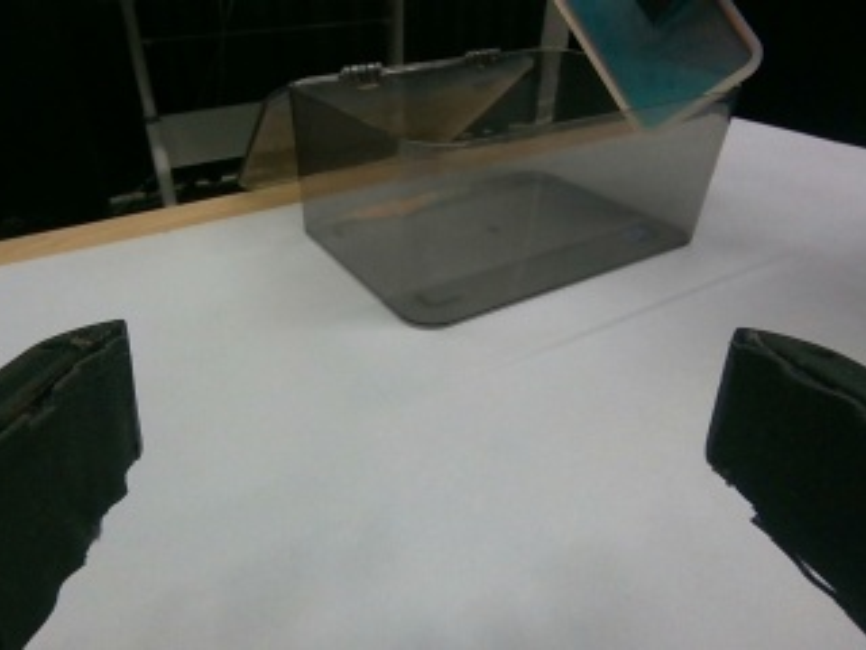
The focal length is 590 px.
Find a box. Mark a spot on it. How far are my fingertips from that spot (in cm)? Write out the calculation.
Where the fingertips would meet: pixel (418, 364), depth ~ 11.4 cm
Box: pixel (493, 188), depth ~ 28.2 cm
Ahead = object depth - fingertip depth = 28.2 - 11.4 = 16.8 cm
Right of the fingertips ~ 5.1 cm
Down from the fingertips ~ -7.3 cm
Straight-line distance = sqrt(ahead**2 + right**2 + down**2) = sqrt(16.8**2 + 5.1**2 + (-7.3)**2) = 19.0 cm
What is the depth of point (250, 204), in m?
0.47
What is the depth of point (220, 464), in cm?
23.8
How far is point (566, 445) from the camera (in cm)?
24.1
